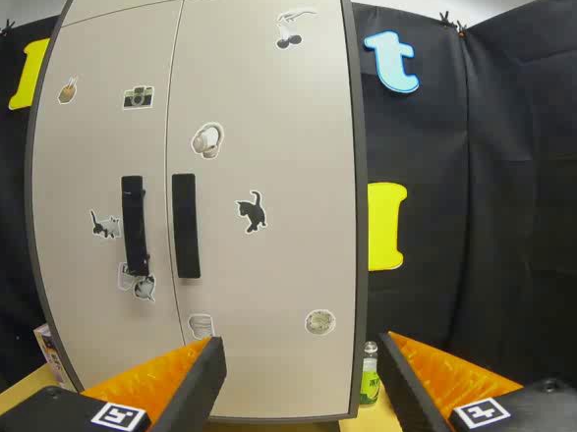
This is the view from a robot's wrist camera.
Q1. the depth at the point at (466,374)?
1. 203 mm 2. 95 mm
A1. 2.

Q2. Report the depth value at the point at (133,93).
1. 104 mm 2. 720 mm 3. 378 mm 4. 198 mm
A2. 3.

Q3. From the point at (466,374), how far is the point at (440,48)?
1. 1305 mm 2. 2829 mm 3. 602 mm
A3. 1.

